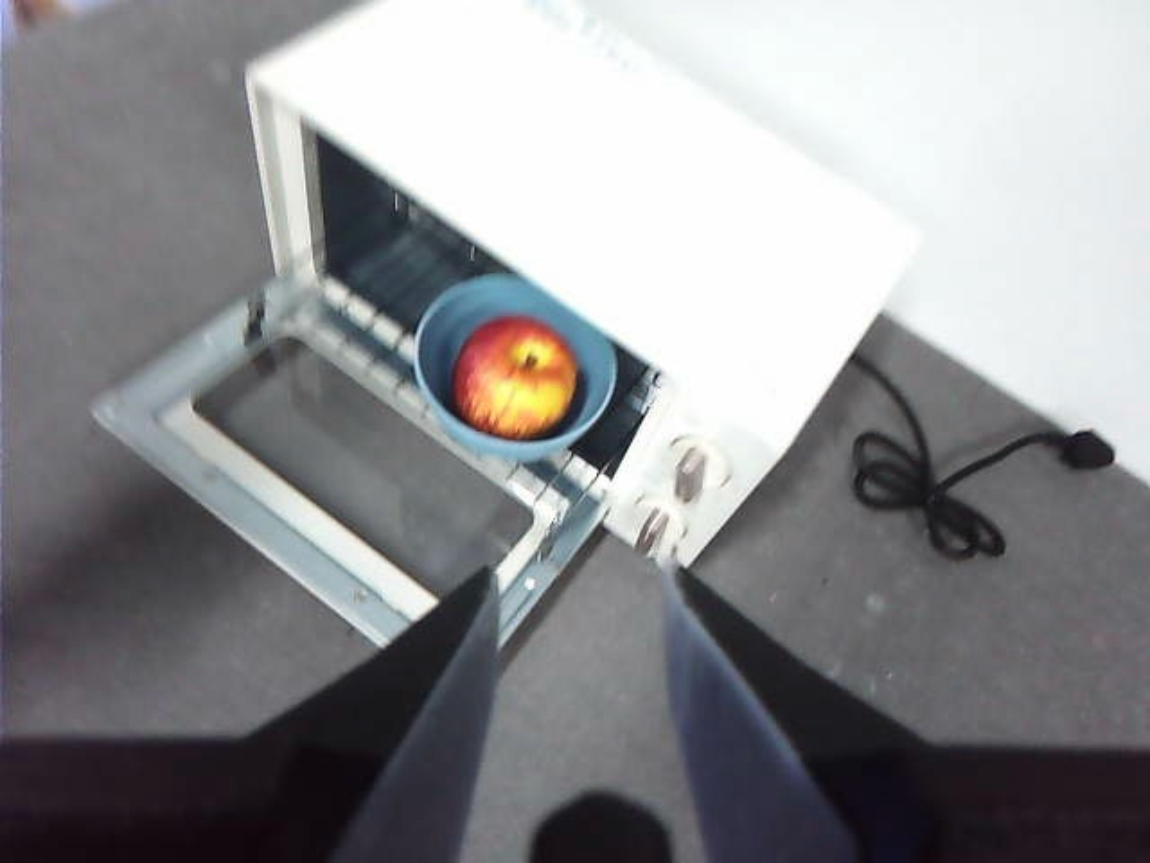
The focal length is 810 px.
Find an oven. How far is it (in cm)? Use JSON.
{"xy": [444, 142], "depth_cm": 44.7}
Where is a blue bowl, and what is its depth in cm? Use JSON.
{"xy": [477, 301], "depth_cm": 49.1}
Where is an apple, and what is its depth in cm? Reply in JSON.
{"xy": [516, 369], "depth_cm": 45.7}
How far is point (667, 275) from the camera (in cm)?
43.9
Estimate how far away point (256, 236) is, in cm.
64.5
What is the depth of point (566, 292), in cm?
41.6
